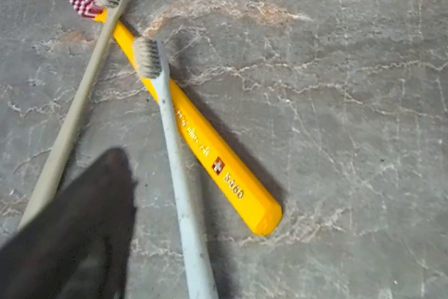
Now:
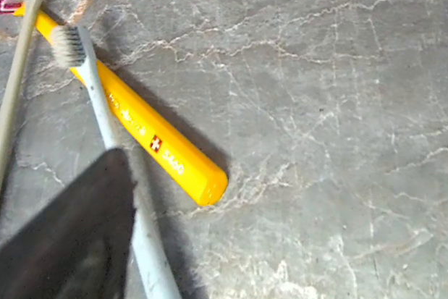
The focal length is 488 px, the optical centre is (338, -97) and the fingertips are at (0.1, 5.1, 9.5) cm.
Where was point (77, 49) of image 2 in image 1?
[155, 62]
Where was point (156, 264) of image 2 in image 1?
[205, 286]
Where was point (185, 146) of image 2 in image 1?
[245, 173]
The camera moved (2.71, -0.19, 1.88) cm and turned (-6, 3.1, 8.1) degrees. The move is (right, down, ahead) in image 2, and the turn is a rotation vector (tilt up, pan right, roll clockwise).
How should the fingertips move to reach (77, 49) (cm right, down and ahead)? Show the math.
Same point in image 1: (155, 62)
Lens distortion: small
Corrected for the turn = (155, 62) rotated by (6, -3.1, -8.1) degrees = (151, 35)
Shift in x = 151 − 77 = 74 px
Pixels from centre = 151 − 338 = -187 px
Depth = (focal length × move right − pixels from centre × move ahead) ÷ shift = (488 × 2.71 − (-187) × 1.88) ÷ 74 = (1322.48 − (-351.56)) ÷ 74 = 1674.04 ÷ 74 = 22.6 cm
Right of the camera ≈ -12.1 cm
Down from the camera ≈ 6.3 cm
From the fingertips = (right, down, depth) − fingertips = (-12.1, 6.3, 22.6) − (0.1, 5.1, 9.5) = (-12.2, 1.2, 13.1) cm
Between the fingers? no
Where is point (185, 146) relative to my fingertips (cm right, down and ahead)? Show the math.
Same point in image 1: (245, 173)
Lens distortion: small
Corrected for the turn = (245, 173) rotated by (6, -3.1, -8.1) degrees = (257, 124)
Shift in x = 257 − 185 = 72 px
Pixels from centre = 257 − 338 = -81 px
Depth = (focal length × move right − pixels from centre × move ahead) ÷ shift = (488 × 2.71 − (-81) × 1.88) ÷ 72 = (1322.48 − (-152.28)) ÷ 72 = 1474.76 ÷ 72 = 20.5 cm
Right of the camera ≈ -6.4 cm
Down from the camera ≈ 9.5 cm
From the fingertips = (right, down, depth) − fingertips = (-6.4, 9.5, 20.5) − (0.1, 5.1, 9.5) = (-6.5, 4.4, 11.0) cm
Between the fingers? no
